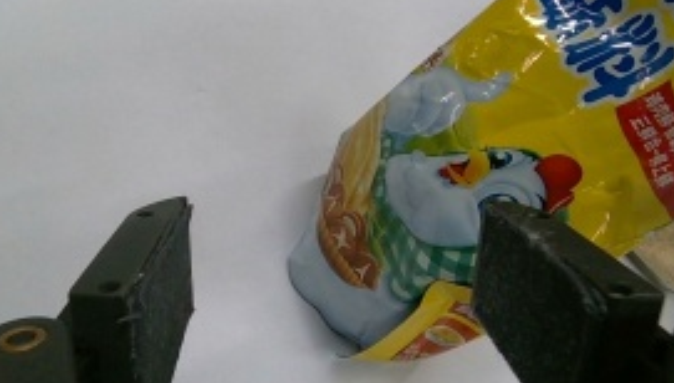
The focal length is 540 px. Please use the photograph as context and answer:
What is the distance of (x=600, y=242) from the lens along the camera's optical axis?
0.450 ft

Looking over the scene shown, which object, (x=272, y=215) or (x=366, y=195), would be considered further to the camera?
(x=272, y=215)

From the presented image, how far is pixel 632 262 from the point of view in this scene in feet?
1.02

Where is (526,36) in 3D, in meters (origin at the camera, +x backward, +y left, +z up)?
(-0.161, -0.052, 0.043)

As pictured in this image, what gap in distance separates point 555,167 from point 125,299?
11.3 centimetres

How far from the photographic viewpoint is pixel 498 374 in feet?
0.74

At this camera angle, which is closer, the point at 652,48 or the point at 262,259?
the point at 652,48

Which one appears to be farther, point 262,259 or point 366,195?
point 262,259

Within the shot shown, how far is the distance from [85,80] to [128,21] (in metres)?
0.04

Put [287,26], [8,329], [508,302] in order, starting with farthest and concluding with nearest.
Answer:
1. [287,26]
2. [508,302]
3. [8,329]

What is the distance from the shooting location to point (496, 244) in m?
0.10

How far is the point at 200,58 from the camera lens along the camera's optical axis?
23.3 centimetres

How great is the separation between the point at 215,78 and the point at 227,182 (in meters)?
0.05

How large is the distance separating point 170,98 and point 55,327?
0.16m

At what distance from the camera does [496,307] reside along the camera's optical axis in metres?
0.10

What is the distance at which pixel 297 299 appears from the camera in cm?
19.5

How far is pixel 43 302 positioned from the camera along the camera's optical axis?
0.15 meters

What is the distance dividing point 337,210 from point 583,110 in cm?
7.8

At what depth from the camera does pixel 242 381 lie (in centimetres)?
16.8

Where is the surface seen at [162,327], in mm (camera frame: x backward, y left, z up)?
(-83, 28, -22)

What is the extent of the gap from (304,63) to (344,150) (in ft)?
0.29

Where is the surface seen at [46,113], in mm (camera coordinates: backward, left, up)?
(-182, 102, 28)

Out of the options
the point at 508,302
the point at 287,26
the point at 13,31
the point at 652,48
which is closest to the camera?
the point at 508,302
